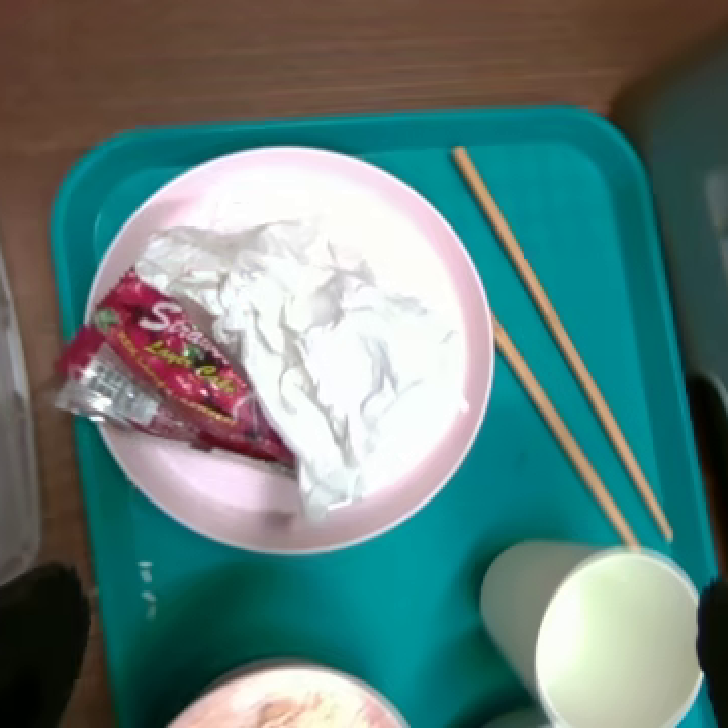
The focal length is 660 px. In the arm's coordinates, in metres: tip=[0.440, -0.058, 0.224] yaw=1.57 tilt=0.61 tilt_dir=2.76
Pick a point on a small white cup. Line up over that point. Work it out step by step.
Small white cup: at (589, 609)
Going straight down, the gripper lands at: (275, 485)
Error right in the picture ≈ 0.120 m
Error up in the picture ≈ -0.045 m
Picture right, in the arm's axes = (cos(yaw), sin(yaw)) = (cos(1.57), sin(1.57)) = (0.001, 1.000)
Picture up, in the arm's axes = (-sin(yaw), cos(yaw)) = (-1.000, 0.001)
Move = error right × picture right + error up × picture up = 0.120 × (0.001, 1.000) + (-0.045) × (-1.000, 0.001) = (0.045, 0.120) m
Target = tip + move = (0.440, -0.058) + (0.045, 0.120) = (0.485, 0.062) m
Distance to move = √(0.045² + 0.120²) = 0.128 m
Lined up before moving (within 0.02 m)? 0.128 ≥ 0.02, so no
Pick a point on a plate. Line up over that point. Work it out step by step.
Plate: at (221, 494)
Going straight down, the gripper lands at: (275, 485)
Error right in the picture ≈ -0.025 m
Error up in the picture ≈ -0.004 m
Picture right, in the arm's axes = (cos(yaw), sin(yaw)) = (cos(1.57), sin(1.57)) = (0.001, 1.000)
Picture up, in the arm's axes = (-sin(yaw), cos(yaw)) = (-1.000, 0.001)
Move = error right × picture right + error up × picture up = -0.025 × (0.001, 1.000) + (-0.004) × (-1.000, 0.001) = (0.004, -0.025) m
Target = tip + move = (0.440, -0.058) + (0.004, -0.025) = (0.444, -0.083) m
Distance to move = √(0.004² + (-0.025)²) = 0.025 m
Lined up before moving (within 0.02 m)? 0.025 ≥ 0.02, so no
